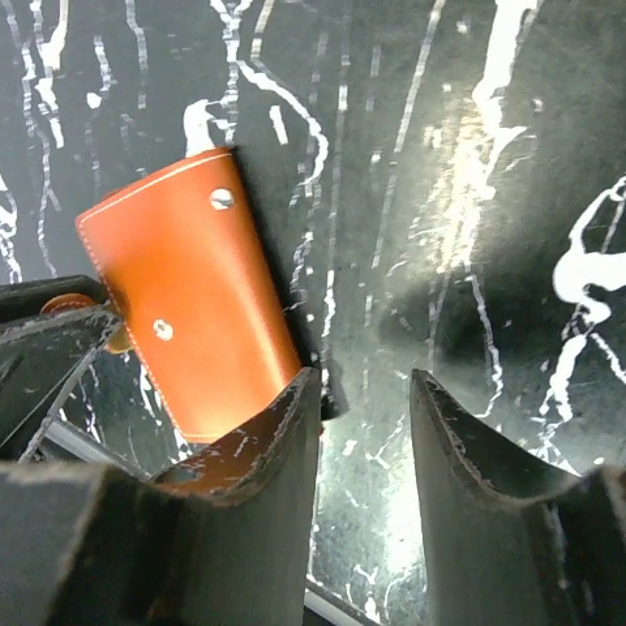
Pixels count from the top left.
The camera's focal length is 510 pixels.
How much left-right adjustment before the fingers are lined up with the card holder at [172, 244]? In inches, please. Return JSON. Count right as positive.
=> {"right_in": -2.7}
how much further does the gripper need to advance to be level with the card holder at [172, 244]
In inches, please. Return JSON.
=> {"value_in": 2.1}
